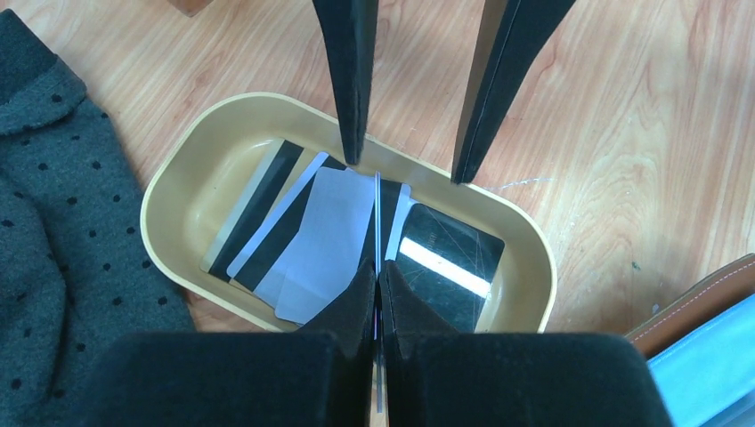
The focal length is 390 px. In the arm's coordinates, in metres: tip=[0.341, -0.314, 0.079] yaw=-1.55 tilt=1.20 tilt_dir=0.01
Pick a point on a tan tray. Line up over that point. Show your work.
Tan tray: pixel (203, 175)
Going straight down, the gripper lands at: (380, 289)
Gap right in the picture ≈ -0.102 m
Gap up in the picture ≈ 0.060 m
Picture right, in the arm's axes = (cos(yaw), sin(yaw)) = (cos(-1.55), sin(-1.55)) = (0.021, -1.000)
Picture up, in the arm's axes = (-sin(yaw), cos(yaw)) = (1.000, 0.021)
Move = gap right * picture right + gap up * picture up = -0.102 * (0.021, -1.000) + 0.060 * (1.000, 0.021) = (0.058, 0.103) m
New position = tip + move = (0.341, -0.314) + (0.058, 0.103) = (0.399, -0.211) m
Distance to move = sqrt(0.058^2 + 0.103^2) = 0.118 m
Lined up to begin with (within 0.02 m)? 0.118 >= 0.02, so no
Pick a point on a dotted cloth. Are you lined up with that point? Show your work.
Dotted cloth: pixel (87, 294)
Going straight down, the gripper lands at: (380, 289)
Gap right in the picture ≈ -0.148 m
Gap up in the picture ≈ -0.008 m
Picture right, in the arm's axes = (cos(yaw), sin(yaw)) = (cos(-1.55), sin(-1.55)) = (0.021, -1.000)
Picture up, in the arm's axes = (-sin(yaw), cos(yaw)) = (1.000, 0.021)
Move = gap right * picture right + gap up * picture up = -0.148 * (0.021, -1.000) + (-0.008) * (1.000, 0.021) = (-0.011, 0.148) m
New position = tip + move = (0.341, -0.314) + (-0.011, 0.148) = (0.330, -0.166) m
Distance to move = sqrt((-0.011)^2 + 0.148^2) = 0.148 m
Lined up (within 0.02 m)? 0.148 >= 0.02, so no
